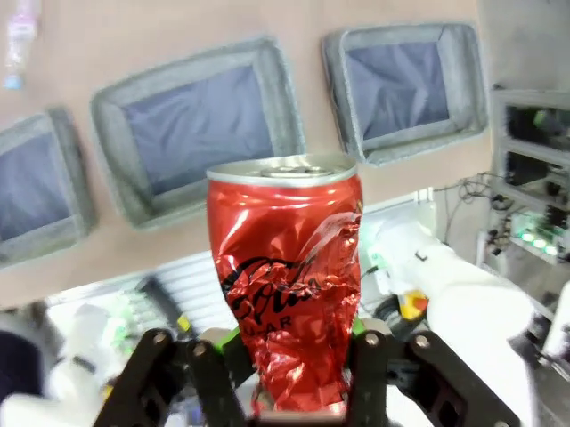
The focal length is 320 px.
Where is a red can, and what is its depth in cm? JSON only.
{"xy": [283, 213], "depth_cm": 9.6}
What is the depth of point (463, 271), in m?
0.56
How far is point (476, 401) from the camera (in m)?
0.07
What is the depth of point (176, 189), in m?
0.51
